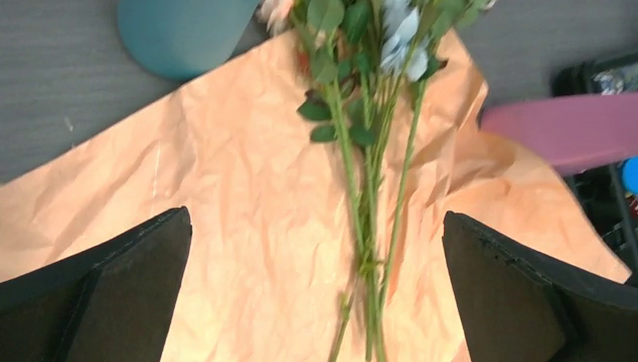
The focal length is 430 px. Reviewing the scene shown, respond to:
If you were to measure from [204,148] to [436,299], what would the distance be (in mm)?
295

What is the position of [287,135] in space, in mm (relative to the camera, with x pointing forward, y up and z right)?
(413, 43, -30)

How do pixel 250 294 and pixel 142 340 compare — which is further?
pixel 250 294

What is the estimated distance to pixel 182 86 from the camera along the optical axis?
34.5 cm

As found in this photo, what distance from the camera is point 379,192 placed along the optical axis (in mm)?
442

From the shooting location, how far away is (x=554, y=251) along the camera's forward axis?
0.518 m

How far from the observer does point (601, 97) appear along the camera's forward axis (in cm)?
42.1

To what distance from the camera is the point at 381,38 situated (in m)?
0.400

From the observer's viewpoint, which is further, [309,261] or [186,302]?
[309,261]

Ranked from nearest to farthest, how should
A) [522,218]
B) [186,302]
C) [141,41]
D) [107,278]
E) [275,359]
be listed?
[107,278] → [141,41] → [186,302] → [275,359] → [522,218]

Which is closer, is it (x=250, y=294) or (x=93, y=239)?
(x=93, y=239)

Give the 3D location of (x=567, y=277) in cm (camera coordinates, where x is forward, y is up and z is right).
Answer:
(8.6, -1.9, 4.9)

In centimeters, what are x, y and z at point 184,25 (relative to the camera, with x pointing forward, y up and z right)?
(27.5, 10.1, -8.7)

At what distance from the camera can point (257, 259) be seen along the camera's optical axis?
39.0 centimetres

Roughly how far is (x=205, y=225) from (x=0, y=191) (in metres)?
0.149

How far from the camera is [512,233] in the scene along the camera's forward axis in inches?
20.13

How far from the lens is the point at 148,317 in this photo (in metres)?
0.114

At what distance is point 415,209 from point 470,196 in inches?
2.76

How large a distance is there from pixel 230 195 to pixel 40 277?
0.963 ft

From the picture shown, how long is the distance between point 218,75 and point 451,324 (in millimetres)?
359

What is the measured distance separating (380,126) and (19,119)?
0.992 ft

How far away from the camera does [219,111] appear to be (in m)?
0.371

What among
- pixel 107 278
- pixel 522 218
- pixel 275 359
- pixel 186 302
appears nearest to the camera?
pixel 107 278
